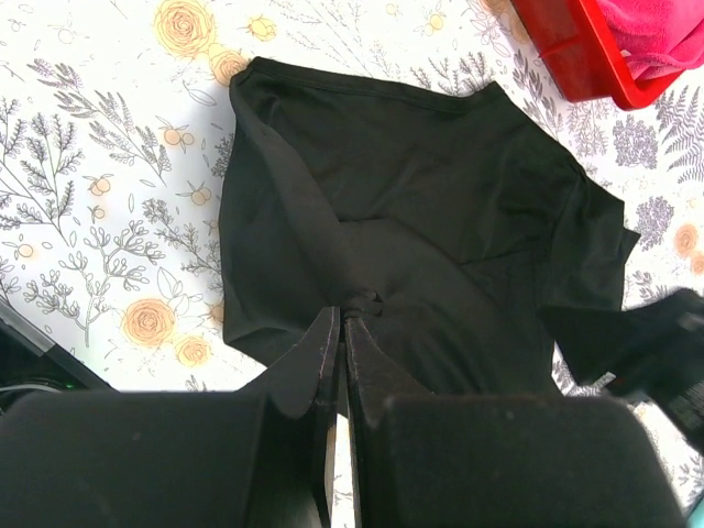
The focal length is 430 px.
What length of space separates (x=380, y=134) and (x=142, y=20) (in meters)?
0.193

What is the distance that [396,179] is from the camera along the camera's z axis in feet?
1.224

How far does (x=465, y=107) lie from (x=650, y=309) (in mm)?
216

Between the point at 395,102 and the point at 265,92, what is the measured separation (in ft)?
0.355

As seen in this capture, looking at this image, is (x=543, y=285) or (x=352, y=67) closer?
(x=352, y=67)

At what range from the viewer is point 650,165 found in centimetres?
45.9

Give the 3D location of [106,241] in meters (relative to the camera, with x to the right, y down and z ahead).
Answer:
(-0.174, -0.019, 0.314)

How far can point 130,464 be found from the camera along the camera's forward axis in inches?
1.20

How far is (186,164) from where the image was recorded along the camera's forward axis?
0.322 meters

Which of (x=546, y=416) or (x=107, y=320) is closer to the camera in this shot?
(x=546, y=416)

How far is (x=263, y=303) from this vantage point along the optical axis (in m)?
0.313

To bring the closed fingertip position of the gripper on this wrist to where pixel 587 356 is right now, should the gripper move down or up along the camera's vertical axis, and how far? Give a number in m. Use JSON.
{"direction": "down", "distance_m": 0.050}

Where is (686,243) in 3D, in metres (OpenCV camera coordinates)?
(0.400, -0.028, 0.496)

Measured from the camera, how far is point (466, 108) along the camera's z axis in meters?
0.378

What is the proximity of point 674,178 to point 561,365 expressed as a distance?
0.243 m

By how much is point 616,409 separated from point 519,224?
418 mm

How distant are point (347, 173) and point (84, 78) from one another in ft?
0.655

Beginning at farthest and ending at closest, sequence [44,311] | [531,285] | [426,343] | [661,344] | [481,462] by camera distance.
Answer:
[531,285]
[426,343]
[44,311]
[661,344]
[481,462]

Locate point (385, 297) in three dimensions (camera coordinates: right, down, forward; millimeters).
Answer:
(37, 26, 379)

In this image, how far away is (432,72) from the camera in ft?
1.207

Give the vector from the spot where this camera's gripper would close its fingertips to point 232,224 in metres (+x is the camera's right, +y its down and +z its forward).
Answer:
(-0.079, -0.049, 0.165)

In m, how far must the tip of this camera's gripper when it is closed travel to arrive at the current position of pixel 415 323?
0.251

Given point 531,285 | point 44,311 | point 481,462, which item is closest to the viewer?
point 481,462

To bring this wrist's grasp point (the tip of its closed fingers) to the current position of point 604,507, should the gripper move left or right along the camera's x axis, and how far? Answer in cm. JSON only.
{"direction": "right", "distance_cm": 1.9}

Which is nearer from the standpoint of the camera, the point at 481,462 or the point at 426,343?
the point at 481,462

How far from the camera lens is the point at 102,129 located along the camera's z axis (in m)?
0.301

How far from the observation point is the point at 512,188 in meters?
0.409
